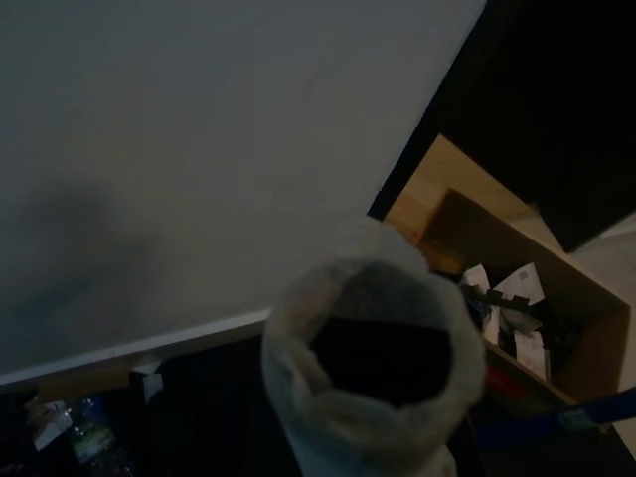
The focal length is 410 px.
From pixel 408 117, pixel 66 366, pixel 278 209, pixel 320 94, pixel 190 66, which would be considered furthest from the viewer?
pixel 66 366

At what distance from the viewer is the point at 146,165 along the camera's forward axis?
30.8 centimetres

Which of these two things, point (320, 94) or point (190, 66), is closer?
point (190, 66)

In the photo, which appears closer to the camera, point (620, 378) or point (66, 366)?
point (66, 366)

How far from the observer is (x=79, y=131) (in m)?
0.260

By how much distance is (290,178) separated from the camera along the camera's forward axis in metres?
0.392

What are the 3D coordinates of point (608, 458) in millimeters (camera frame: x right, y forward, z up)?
(566, 799, -437)

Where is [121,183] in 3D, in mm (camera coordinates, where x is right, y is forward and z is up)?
(-156, 315, 42)

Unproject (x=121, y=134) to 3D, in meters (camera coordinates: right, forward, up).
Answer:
(-0.135, 0.274, 0.069)

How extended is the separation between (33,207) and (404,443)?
32.2 centimetres

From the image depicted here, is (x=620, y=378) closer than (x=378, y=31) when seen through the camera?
No

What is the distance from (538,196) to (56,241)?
1.114 metres

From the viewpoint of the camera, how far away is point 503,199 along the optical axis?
3.685 feet

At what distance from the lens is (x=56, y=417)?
616mm

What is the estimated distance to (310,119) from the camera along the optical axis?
1.077ft

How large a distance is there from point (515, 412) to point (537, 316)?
0.688 feet

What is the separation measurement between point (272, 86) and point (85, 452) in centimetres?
59.9

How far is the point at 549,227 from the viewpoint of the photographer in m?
1.102

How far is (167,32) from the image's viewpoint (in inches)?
8.80

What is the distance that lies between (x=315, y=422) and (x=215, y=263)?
41.2 cm

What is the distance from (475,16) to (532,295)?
0.737 metres

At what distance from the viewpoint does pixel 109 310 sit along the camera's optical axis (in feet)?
1.651

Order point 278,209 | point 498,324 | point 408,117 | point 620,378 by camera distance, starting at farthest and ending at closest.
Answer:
point 498,324 > point 620,378 > point 278,209 > point 408,117
